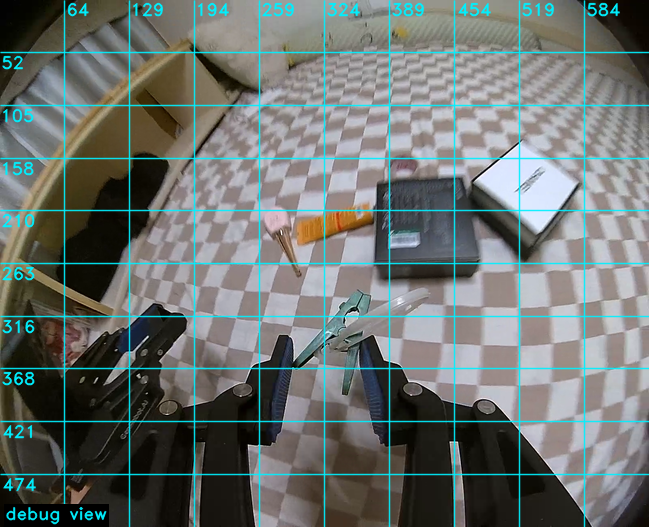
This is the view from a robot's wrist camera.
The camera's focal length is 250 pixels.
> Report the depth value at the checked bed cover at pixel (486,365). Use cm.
18.4 cm.
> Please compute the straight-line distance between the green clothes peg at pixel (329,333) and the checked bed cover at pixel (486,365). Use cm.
16.4 cm.
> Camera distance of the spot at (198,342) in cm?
29.7 cm.
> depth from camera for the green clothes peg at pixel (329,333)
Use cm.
12.4 cm.
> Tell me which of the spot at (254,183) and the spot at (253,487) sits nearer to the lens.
The spot at (253,487).
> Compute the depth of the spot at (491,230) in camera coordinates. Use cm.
23.1 cm.
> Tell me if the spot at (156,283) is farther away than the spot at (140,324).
Yep.
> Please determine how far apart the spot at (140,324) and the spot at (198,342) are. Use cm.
13.4 cm.
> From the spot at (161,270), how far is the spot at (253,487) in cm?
37.6 cm.
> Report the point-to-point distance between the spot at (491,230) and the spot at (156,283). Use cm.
51.2 cm.
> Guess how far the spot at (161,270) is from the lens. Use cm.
38.1 cm.
